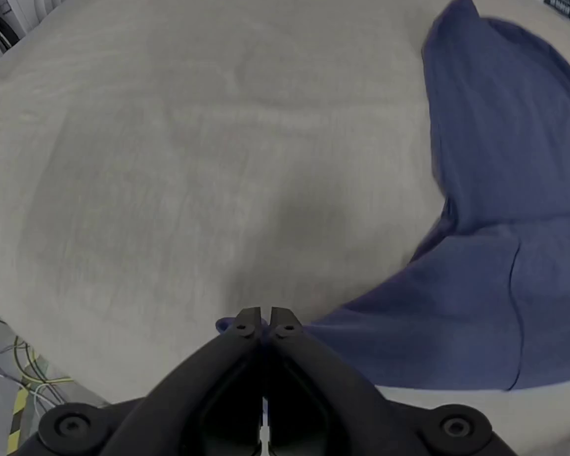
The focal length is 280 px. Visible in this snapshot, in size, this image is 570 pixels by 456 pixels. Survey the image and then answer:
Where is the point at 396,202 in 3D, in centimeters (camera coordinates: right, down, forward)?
(7.8, -1.6, 18.5)

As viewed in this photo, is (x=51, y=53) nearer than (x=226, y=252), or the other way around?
(x=226, y=252)

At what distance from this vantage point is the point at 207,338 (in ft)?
0.504

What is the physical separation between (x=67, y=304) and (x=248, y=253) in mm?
141

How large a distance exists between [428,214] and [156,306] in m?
0.190

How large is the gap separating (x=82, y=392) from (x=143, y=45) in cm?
80.4

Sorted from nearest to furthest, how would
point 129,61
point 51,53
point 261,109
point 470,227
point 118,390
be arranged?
point 118,390 → point 470,227 → point 261,109 → point 129,61 → point 51,53

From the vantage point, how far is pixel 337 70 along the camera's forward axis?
0.244m

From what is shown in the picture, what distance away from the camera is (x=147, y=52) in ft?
0.901

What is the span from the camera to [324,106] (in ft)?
0.733

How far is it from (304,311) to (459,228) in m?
0.120

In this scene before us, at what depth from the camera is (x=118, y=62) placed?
0.271 metres

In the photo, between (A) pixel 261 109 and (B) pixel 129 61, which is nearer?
(A) pixel 261 109

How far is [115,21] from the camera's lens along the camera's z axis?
1.099 feet

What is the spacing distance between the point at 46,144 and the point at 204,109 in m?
0.189

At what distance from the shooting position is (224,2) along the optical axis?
0.328 metres

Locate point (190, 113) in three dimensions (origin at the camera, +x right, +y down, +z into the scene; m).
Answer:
(-0.083, -0.100, 0.223)

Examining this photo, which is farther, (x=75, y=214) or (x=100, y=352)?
(x=75, y=214)

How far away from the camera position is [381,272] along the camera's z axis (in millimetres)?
167

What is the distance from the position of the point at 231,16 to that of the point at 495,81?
34.7cm

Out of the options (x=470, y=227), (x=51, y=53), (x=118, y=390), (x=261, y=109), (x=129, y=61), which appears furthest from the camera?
(x=51, y=53)

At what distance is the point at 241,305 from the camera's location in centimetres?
16.1

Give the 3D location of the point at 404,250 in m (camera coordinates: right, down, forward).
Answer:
(0.077, 0.016, 0.171)
